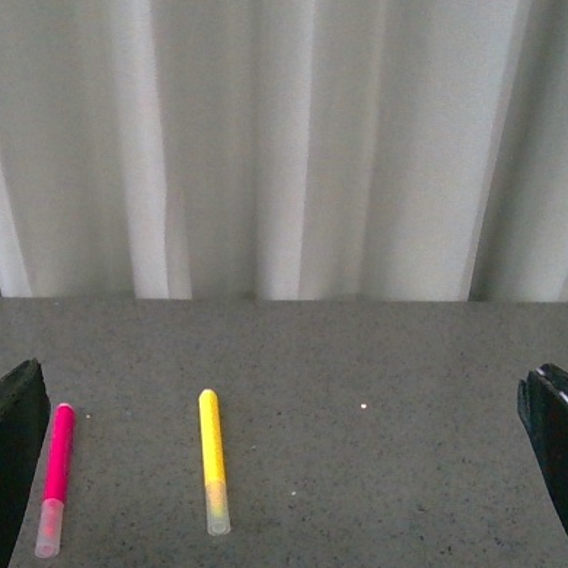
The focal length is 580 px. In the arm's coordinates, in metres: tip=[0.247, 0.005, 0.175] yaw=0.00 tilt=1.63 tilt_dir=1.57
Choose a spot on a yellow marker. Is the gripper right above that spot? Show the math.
Yellow marker: at (214, 458)
Spot straight below the gripper: below the image
Error right in the image ≈ -0.026 m
Error up in the image ≈ 0.245 m
Image right, in the arm's axes = (cos(yaw), sin(yaw)) = (cos(0.00), sin(0.00)) = (1.000, 0.000)
Image up, in the arm's axes = (-sin(yaw), cos(yaw)) = (0.000, 1.000)
Move = error right × image right + error up × image up = -0.026 × (1.000, 0.000) + 0.245 × (0.000, 1.000) = (-0.026, 0.245) m
New position = tip + move = (0.247, 0.005) + (-0.026, 0.245) = (0.221, 0.250) m
Length of the move = √((-0.026)² + 0.245²) = 0.246 m
Lined up (within 0.02 m)? 0.246 ≥ 0.02, so no
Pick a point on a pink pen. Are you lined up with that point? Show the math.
Pink pen: at (54, 476)
Spot straight below the gripper: below the image
Error right in the image ≈ -0.144 m
Error up in the image ≈ 0.225 m
Image right, in the arm's axes = (cos(yaw), sin(yaw)) = (cos(0.00), sin(0.00)) = (1.000, 0.000)
Image up, in the arm's axes = (-sin(yaw), cos(yaw)) = (0.000, 1.000)
Move = error right × image right + error up × image up = -0.144 × (1.000, 0.000) + 0.225 × (0.000, 1.000) = (-0.144, 0.225) m
New position = tip + move = (0.247, 0.005) + (-0.144, 0.225) = (0.103, 0.230) m
Length of the move = √((-0.144)² + 0.225²) = 0.267 m
Lined up (within 0.02 m)? 0.267 ≥ 0.02, so no
